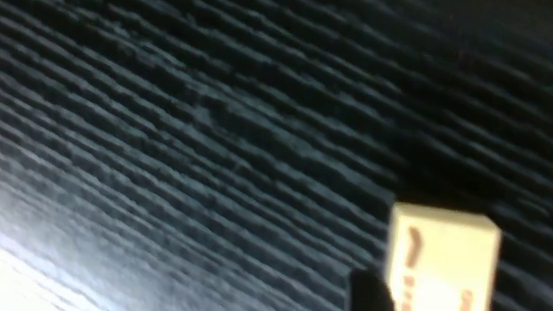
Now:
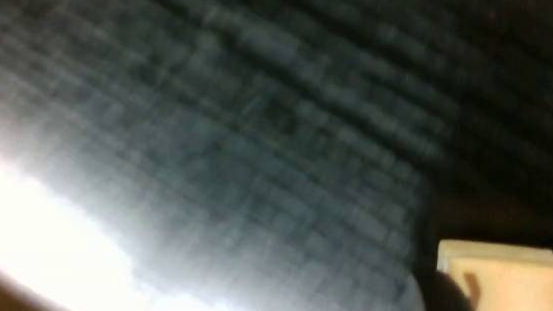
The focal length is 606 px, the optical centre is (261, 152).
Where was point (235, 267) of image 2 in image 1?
out of view
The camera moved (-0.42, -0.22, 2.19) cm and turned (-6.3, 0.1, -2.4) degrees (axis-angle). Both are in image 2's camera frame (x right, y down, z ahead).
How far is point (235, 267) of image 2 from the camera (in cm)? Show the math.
Match in image 1: out of view, so can't triangulate
Depth ≈ 14.5 cm
